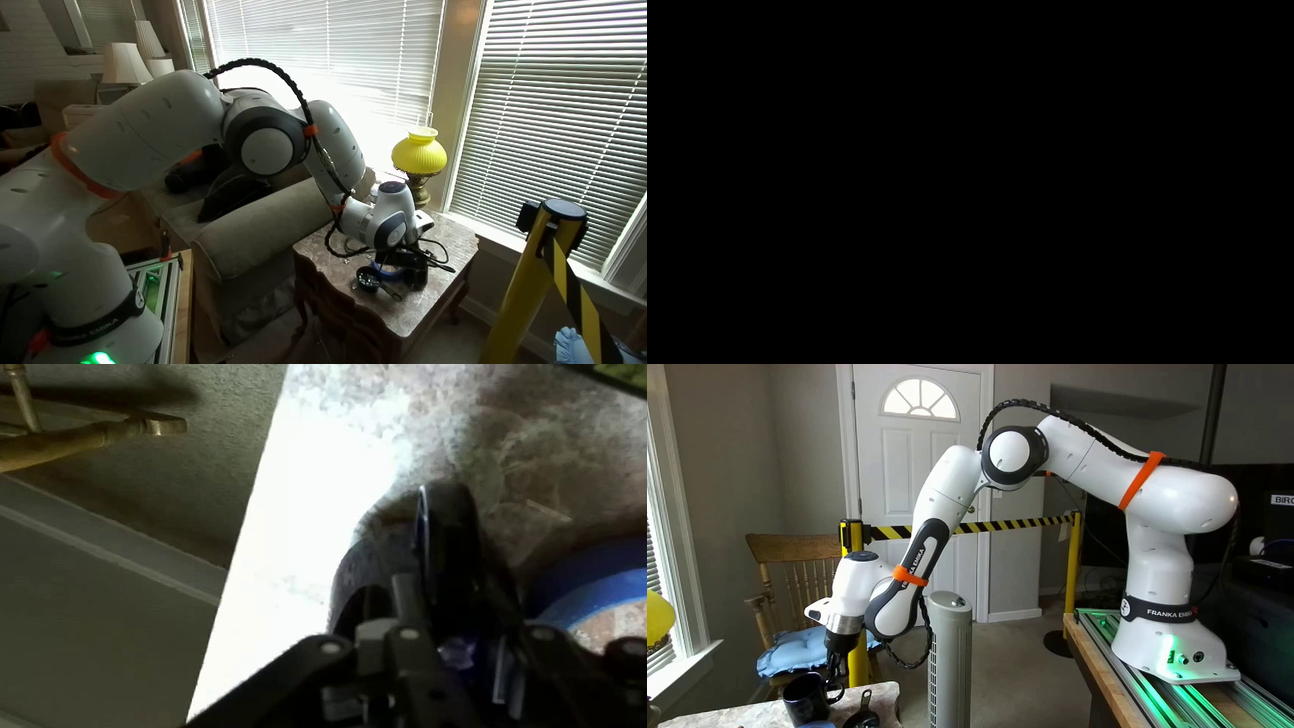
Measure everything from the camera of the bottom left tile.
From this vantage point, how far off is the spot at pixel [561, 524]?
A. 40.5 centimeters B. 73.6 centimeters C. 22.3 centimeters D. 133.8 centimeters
C
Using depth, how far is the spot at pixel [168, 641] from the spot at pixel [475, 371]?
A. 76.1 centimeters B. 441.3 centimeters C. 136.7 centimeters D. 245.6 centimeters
A
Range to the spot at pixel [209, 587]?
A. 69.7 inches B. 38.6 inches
B
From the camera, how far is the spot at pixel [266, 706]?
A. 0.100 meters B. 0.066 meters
A
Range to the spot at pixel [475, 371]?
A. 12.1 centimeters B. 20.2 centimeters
B
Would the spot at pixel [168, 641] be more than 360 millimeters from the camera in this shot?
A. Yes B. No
A
